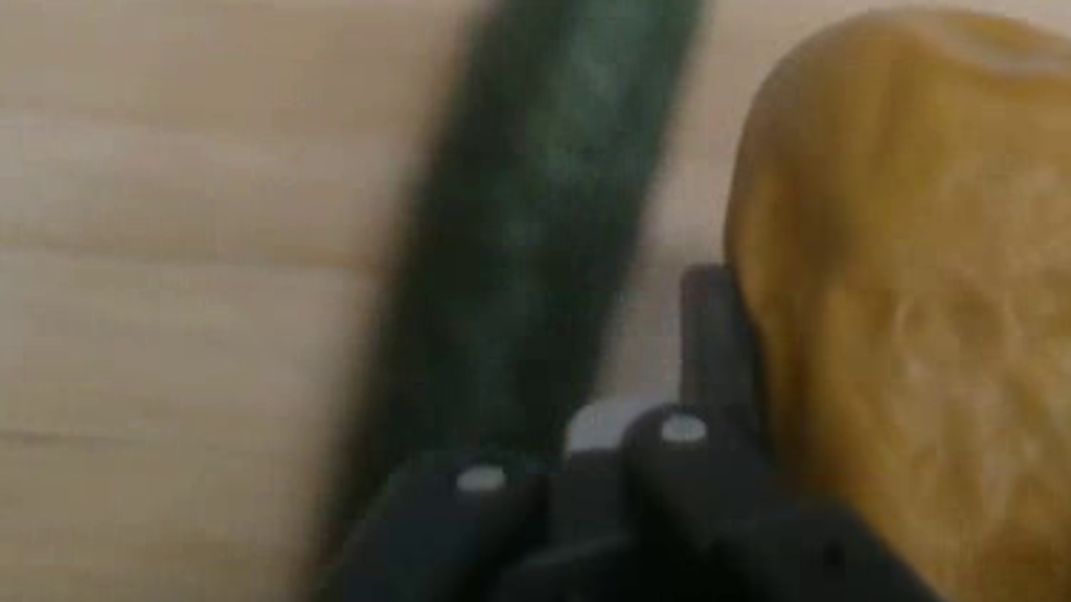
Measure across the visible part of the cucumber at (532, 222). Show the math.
Actual size ≈ 3.9 cm
Opposite edges: (414, 186), (635, 254)
Apparent size = √((635 - 414)² + (254 - 186)²) = 231 px
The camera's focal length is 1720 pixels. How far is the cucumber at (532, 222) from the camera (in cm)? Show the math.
Distance = focal length · actual size / apparent size = 1720 · 3.9 / 231 = 29.0 cm
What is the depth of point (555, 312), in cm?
27.8
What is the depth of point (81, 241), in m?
0.320
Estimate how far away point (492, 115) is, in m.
0.287
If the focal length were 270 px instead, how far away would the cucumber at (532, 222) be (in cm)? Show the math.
Distance = focal length · actual size / apparent size = 270 · 3.9 / 231 = 4.6 cm
